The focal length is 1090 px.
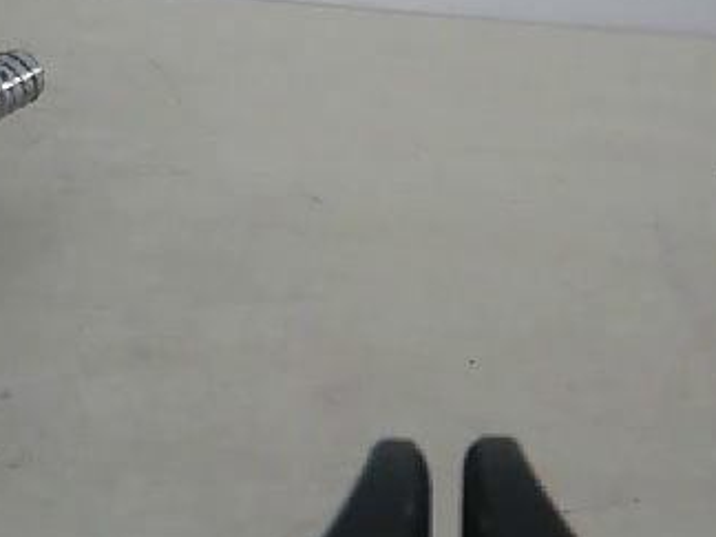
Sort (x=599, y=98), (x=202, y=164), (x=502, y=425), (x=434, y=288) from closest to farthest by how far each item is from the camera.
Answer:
(x=502, y=425) → (x=434, y=288) → (x=202, y=164) → (x=599, y=98)

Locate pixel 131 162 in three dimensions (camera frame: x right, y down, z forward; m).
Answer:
(-0.103, -0.049, 0.512)

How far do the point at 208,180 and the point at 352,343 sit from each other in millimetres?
129

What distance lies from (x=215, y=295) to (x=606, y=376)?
155 millimetres

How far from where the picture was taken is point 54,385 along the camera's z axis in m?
0.394

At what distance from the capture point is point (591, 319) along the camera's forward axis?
1.409 ft

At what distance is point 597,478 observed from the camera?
0.363m

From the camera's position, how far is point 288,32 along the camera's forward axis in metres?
0.629

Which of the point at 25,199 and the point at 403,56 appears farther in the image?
the point at 403,56

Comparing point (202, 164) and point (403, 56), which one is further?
point (403, 56)

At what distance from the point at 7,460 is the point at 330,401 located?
4.15 inches

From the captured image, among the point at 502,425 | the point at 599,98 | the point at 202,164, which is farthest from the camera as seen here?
the point at 599,98

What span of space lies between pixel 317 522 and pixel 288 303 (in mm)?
109

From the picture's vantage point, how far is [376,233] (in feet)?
1.552

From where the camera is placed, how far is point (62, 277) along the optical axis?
0.442 m

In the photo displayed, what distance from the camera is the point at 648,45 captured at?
63.8cm

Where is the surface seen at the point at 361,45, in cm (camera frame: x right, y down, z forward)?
(0.2, -12.8, 62.0)

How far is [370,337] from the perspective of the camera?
0.418 m

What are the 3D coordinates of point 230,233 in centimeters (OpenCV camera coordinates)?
(-5.4, -1.5, 47.0)

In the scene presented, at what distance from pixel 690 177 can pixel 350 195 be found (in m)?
0.168

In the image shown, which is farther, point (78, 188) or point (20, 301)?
point (78, 188)

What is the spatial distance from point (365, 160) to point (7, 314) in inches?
7.02

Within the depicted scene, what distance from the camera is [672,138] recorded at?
550 millimetres
